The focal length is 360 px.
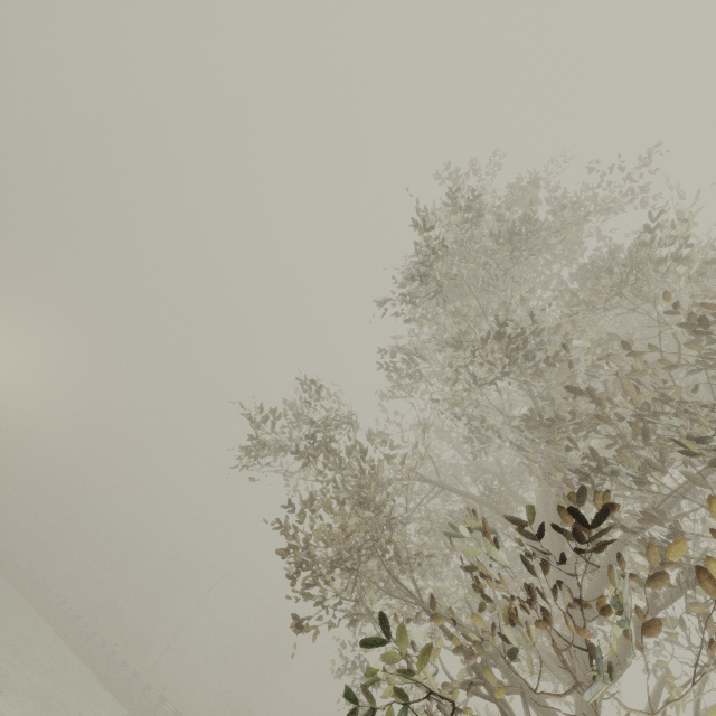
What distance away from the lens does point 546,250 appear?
8422mm

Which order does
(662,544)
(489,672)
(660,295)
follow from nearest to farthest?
(489,672), (662,544), (660,295)

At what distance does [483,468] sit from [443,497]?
2.34 metres

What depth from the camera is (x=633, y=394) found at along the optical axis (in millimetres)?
3576

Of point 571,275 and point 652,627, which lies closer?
point 652,627

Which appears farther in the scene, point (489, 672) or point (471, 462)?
point (471, 462)

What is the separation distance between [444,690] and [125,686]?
1305 inches

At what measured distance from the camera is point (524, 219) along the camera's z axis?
6.66m

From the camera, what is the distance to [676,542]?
6.95ft

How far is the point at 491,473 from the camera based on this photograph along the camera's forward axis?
9.29 metres

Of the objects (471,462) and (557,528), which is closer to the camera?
(557,528)

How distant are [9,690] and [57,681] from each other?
24.8 ft

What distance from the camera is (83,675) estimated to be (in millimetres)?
24625

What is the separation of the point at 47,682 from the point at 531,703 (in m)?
25.6

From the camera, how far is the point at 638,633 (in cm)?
516

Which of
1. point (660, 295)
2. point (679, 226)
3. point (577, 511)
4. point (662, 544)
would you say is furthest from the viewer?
point (660, 295)

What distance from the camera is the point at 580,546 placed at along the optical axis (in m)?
6.96

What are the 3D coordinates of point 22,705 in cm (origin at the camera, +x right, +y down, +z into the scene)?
(-1310, 1358, 1400)
